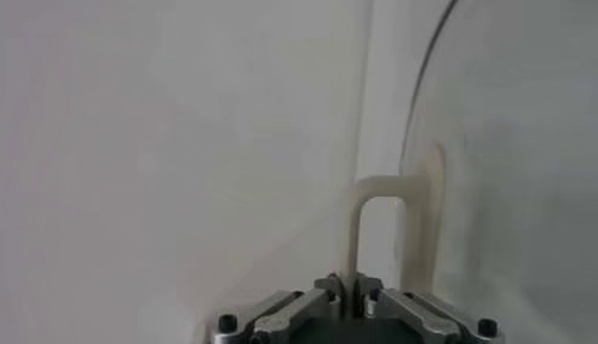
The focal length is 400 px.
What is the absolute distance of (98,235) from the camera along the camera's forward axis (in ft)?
1.763

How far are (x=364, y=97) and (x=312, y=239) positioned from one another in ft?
0.674

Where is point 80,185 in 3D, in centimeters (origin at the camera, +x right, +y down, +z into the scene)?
(-27.2, 1.7, 51.5)

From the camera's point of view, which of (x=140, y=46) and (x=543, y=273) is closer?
(x=543, y=273)

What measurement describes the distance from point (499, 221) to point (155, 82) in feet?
1.344

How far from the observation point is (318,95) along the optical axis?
0.491 meters

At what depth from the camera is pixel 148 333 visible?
23.08 inches

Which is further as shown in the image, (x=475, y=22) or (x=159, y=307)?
(x=159, y=307)

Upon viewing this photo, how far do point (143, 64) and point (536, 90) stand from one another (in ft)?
1.383

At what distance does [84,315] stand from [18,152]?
0.788ft

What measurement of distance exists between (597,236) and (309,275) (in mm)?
446

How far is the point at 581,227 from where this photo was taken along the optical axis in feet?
0.516

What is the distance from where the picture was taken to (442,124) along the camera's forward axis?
288 mm

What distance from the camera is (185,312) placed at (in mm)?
577

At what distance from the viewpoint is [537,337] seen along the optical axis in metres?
0.184

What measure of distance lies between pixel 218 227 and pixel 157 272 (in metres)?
0.110

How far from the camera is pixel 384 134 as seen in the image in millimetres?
420

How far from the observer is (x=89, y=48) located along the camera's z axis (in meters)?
0.466

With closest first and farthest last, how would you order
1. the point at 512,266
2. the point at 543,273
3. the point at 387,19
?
the point at 543,273
the point at 512,266
the point at 387,19

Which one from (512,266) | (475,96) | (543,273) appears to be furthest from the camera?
(475,96)

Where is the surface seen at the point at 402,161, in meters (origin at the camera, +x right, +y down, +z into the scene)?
(0.098, -0.010, 0.367)

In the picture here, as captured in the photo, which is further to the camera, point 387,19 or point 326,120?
point 326,120

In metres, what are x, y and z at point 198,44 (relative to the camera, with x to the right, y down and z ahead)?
(-0.115, -0.146, 0.470)
